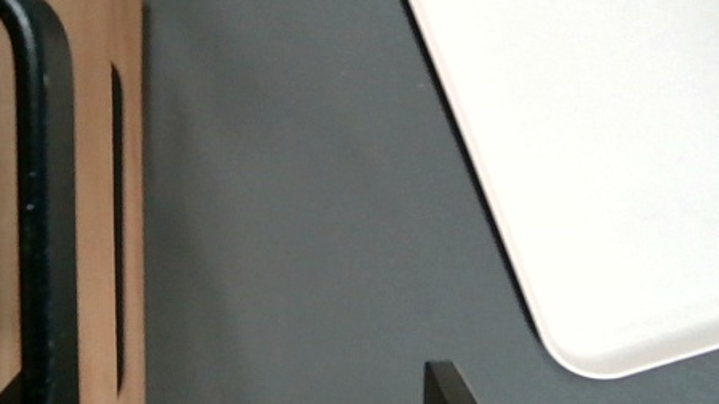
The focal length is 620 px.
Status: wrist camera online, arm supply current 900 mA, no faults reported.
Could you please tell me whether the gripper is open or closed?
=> I can't tell from this view, as too little of the gripper is visible.
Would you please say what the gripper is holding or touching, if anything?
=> Nothing that can be seen
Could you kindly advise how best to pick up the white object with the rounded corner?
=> Grip it gently by its rim
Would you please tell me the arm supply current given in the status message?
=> The arm supply current is 900 mA.
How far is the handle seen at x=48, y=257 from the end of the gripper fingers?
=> roughly 5.8 centimetres
